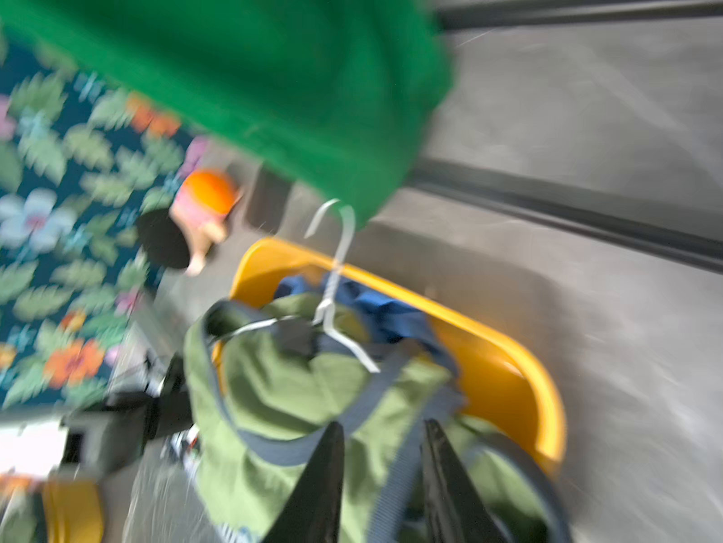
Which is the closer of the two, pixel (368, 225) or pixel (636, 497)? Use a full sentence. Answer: Of pixel (636, 497) and pixel (368, 225), the one nearer the lens is pixel (636, 497).
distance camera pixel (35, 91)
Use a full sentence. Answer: Pixel (35, 91) sits 487 mm from the camera.
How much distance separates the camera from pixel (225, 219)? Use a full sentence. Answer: Measured from the camera, pixel (225, 219) is 536 mm away.
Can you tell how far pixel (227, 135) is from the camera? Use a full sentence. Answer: The range from the camera to pixel (227, 135) is 167 mm.
